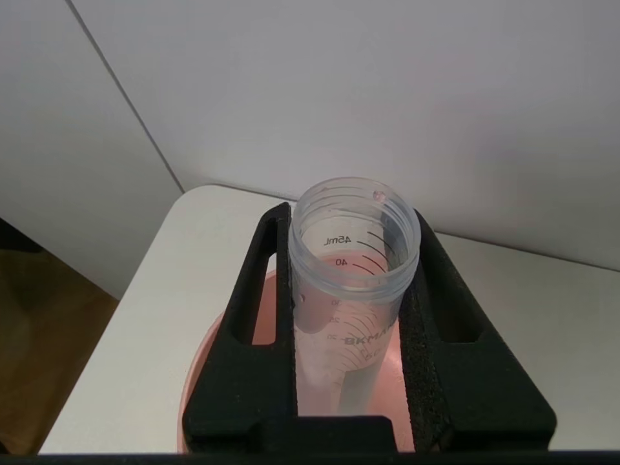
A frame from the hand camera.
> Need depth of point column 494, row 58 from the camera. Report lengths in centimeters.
17.0 cm from the camera.
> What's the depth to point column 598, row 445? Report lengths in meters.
Depth: 0.227 m.
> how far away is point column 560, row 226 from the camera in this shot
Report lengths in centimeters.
About 25.1 cm.
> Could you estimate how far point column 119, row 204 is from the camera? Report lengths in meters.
Maybe 0.429 m.
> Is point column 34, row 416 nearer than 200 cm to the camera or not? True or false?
true
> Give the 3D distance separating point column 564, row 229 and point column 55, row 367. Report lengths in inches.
Just about 45.4 in.
